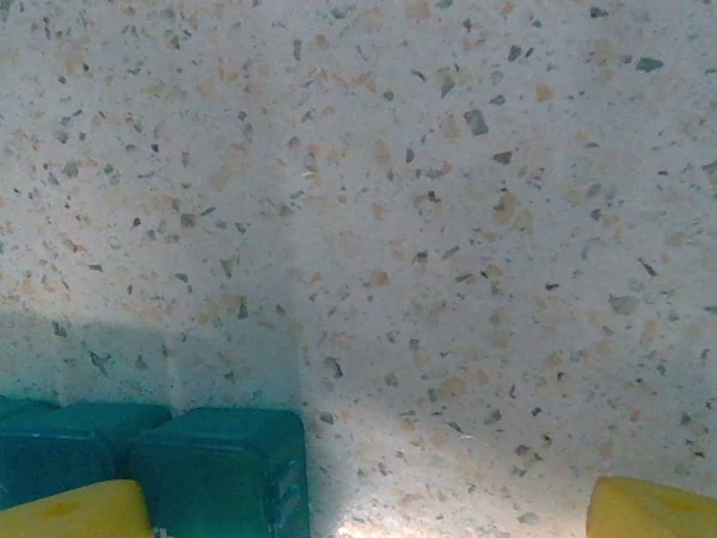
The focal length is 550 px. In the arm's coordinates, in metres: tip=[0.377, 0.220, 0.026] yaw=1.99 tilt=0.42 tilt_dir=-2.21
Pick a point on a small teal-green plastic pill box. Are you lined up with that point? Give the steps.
Small teal-green plastic pill box: pixel (220, 472)
Where the gripper would land: (381, 471)
Error right in the picture ≈ -0.024 m
Error up in the picture ≈ 0.007 m
Picture right, in the arm's axes = (cos(yaw), sin(yaw)) = (cos(1.99), sin(1.99)) = (-0.407, 0.913)
Picture up, in the arm's axes = (-sin(yaw), cos(yaw)) = (-0.913, -0.407)
Move = error right × picture right + error up × picture up = -0.024 × (-0.407, 0.913) + 0.007 × (-0.913, -0.407) = (0.003, -0.025) m
Target = tip + move = (0.377, 0.220) + (0.003, -0.025) = (0.380, 0.195) m
Length of the move = √(0.003² + (-0.025)²) = 0.025 m
Lined up (within 0.02 m)? 0.025 ≥ 0.02, so no
